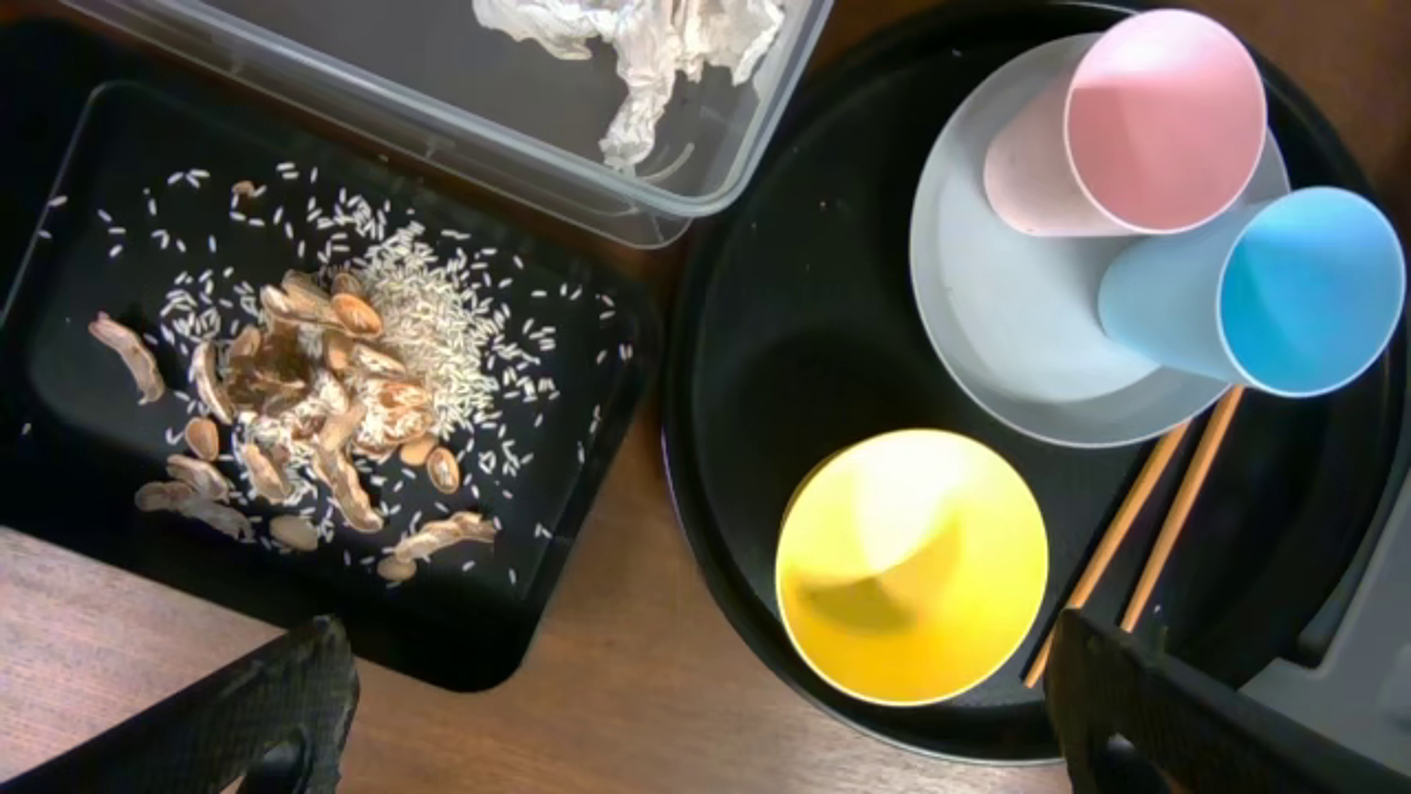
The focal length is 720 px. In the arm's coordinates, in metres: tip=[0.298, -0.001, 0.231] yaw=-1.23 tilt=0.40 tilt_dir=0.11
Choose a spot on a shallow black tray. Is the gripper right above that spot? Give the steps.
Shallow black tray: pixel (444, 627)
Going straight down, the gripper lands at: (655, 435)
Gap right in the picture ≈ -0.095 m
Gap up in the picture ≈ -0.088 m
Picture right, in the arm's axes = (cos(yaw), sin(yaw)) = (cos(-1.23), sin(-1.23)) = (0.334, -0.942)
Picture up, in the arm's axes = (-sin(yaw), cos(yaw)) = (0.942, 0.334)
Move = gap right × picture right + gap up × picture up = -0.095 × (0.334, -0.942) + (-0.088) × (0.942, 0.334) = (-0.115, 0.060) m
Target = tip + move = (0.298, -0.001) + (-0.115, 0.060) = (0.183, 0.059) m
Length of the move = √((-0.115)² + 0.060²) = 0.130 m
Lined up (within 0.02 m)? 0.130 ≥ 0.02, so no
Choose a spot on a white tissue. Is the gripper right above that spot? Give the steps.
White tissue: pixel (669, 34)
Going straight down, the gripper lands at: (655, 435)
Gap right in the picture ≈ 0.004 m
Gap up in the picture ≈ 0.169 m
Picture right, in the arm's axes = (cos(yaw), sin(yaw)) = (cos(-1.23), sin(-1.23)) = (0.334, -0.942)
Picture up, in the arm's axes = (-sin(yaw), cos(yaw)) = (0.942, 0.334)
Move = gap right × picture right + gap up × picture up = 0.004 × (0.334, -0.942) + 0.169 × (0.942, 0.334) = (0.161, 0.053) m
Target = tip + move = (0.298, -0.001) + (0.161, 0.053) = (0.459, 0.052) m
Length of the move = √(0.161² + 0.053²) = 0.169 m
Lined up (within 0.02 m)? 0.169 ≥ 0.02, so no
